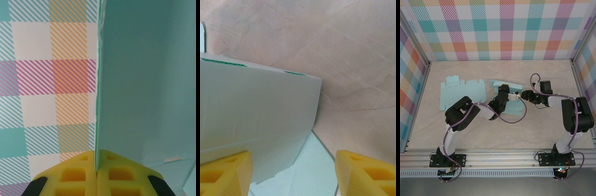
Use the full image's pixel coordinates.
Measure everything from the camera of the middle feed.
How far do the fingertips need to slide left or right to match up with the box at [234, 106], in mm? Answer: Estimate: 27 mm left.
